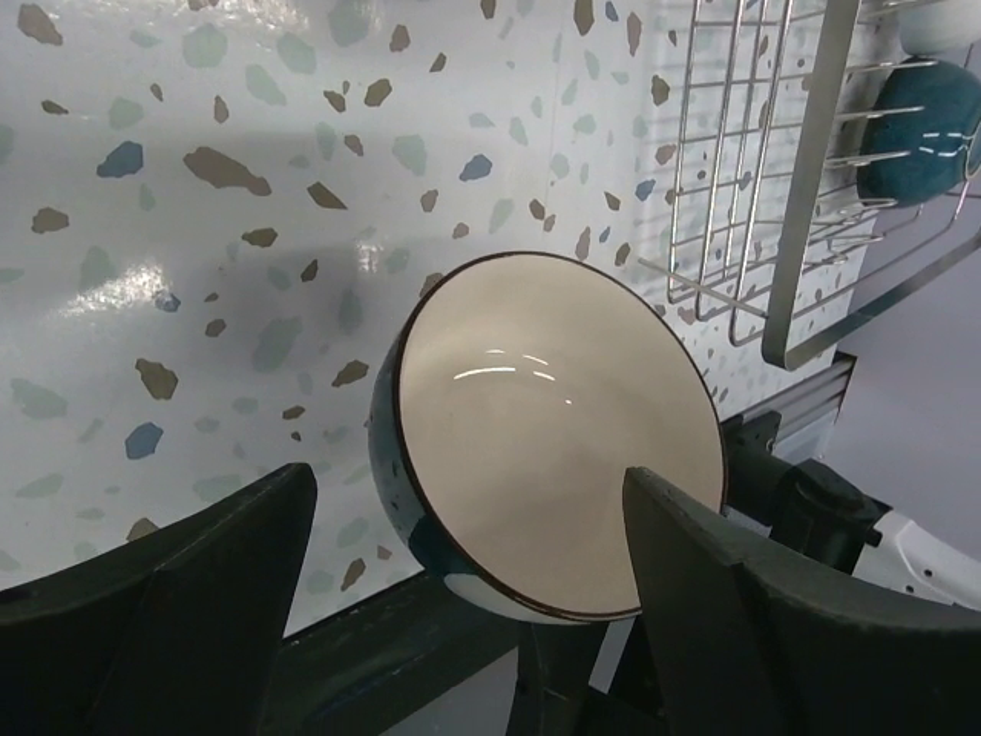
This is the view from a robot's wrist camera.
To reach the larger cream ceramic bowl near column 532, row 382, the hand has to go right.
